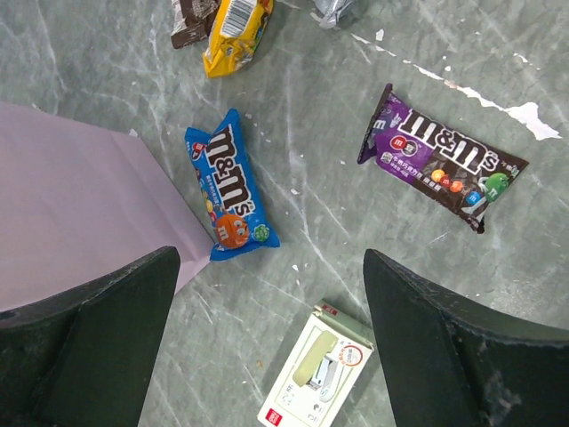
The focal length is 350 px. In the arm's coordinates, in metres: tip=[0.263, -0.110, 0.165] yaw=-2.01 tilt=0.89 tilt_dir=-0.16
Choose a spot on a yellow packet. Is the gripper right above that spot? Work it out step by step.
Yellow packet: at (237, 28)
Going straight down, the gripper lands at: (348, 234)
Gap right in the image ≈ -0.084 m
Gap up in the image ≈ 0.167 m
Image right, in the arm's axes = (cos(yaw), sin(yaw)) = (cos(-2.01), sin(-2.01)) = (-0.425, -0.905)
Image up, in the arm's axes = (-sin(yaw), cos(yaw)) = (0.905, -0.425)
Move = gap right × image right + gap up × image up = -0.084 × (-0.425, -0.905) + 0.167 × (0.905, -0.425) = (0.187, 0.005) m
New position = tip + move = (0.263, -0.110) + (0.187, 0.005) = (0.450, -0.105) m
Length of the move = √(0.187² + 0.005²) = 0.187 m
Lined up (within 0.02 m)? 0.187 ≥ 0.02, so no
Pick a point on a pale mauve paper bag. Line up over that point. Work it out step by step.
Pale mauve paper bag: at (90, 204)
Going straight down, the gripper lands at: (348, 234)
Gap right in the image ≈ -0.155 m
Gap up in the image ≈ 0.024 m
Image right, in the arm's axes = (cos(yaw), sin(yaw)) = (cos(-2.01), sin(-2.01)) = (-0.425, -0.905)
Image up, in the arm's axes = (-sin(yaw), cos(yaw)) = (0.905, -0.425)
Move = gap right × image right + gap up × image up = -0.155 × (-0.425, -0.905) + 0.024 × (0.905, -0.425) = (0.088, 0.130) m
New position = tip + move = (0.263, -0.110) + (0.088, 0.130) = (0.351, 0.020) m
Length of the move = √(0.088² + 0.130²) = 0.157 m
Lined up already (within 0.02 m)? 0.157 ≥ 0.02, so no
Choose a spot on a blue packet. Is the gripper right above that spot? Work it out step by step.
Blue packet: at (218, 155)
Going straight down, the gripper lands at: (348, 234)
Gap right in the image ≈ -0.108 m
Gap up in the image ≈ 0.068 m
Image right, in the arm's axes = (cos(yaw), sin(yaw)) = (cos(-2.01), sin(-2.01)) = (-0.425, -0.905)
Image up, in the arm's axes = (-sin(yaw), cos(yaw)) = (0.905, -0.425)
Move = gap right × image right + gap up × image up = -0.108 × (-0.425, -0.905) + 0.068 × (0.905, -0.425) = (0.107, 0.069) m
New position = tip + move = (0.263, -0.110) + (0.107, 0.069) = (0.370, -0.041) m
Length of the move = √(0.107² + 0.069²) = 0.127 m
Lined up (within 0.02 m)? 0.127 ≥ 0.02, so no
